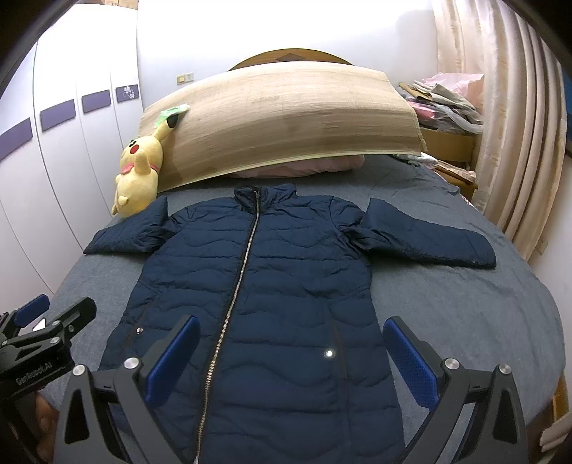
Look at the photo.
distance camera the surface at (343,247)
[a] 30cm
[b] 46cm

b

How much more remote from the camera is the surface at (182,268) than the surface at (301,298)?
[a] 7cm
[b] 14cm
[c] 26cm
[d] 4cm

a

Answer this for the image: the surface at (423,195) closer to the camera than the surface at (196,237)?
[a] Yes
[b] No

b

How long would a straight line from the surface at (343,247) to the surface at (423,195) be?
[a] 29cm
[b] 15cm
[c] 8cm
[d] 55cm

d

Compute the depth of the surface at (466,325) in camera coordinates.
[a] 17cm
[b] 31cm
[c] 57cm

b

Let me know whether the surface at (302,344) is farther from the camera than 70cm.
[a] No
[b] Yes

a

